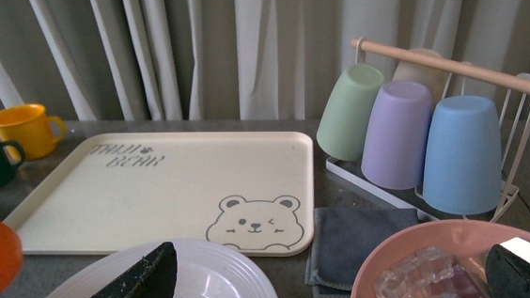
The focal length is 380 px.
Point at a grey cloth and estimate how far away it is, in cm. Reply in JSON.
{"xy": [348, 232], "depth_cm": 42.7}
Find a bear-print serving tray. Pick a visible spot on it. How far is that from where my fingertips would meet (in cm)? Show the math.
Where the fingertips would meet: at (330, 254), depth ≈ 10.0 cm
Bear-print serving tray: at (230, 189), depth ≈ 51.7 cm
Forward = object depth - fingertip depth = 51.7 - 10.0 = 41.7 cm
Right of the fingertips ≈ -10.5 cm
Down from the fingertips ≈ 0.3 cm
Total distance = √(forward² + right² + down²) = √(41.7² + (-10.5)² + 0.3²) = 43.0 cm
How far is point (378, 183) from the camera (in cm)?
42.8
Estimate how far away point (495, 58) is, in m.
0.605
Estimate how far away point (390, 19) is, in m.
0.563
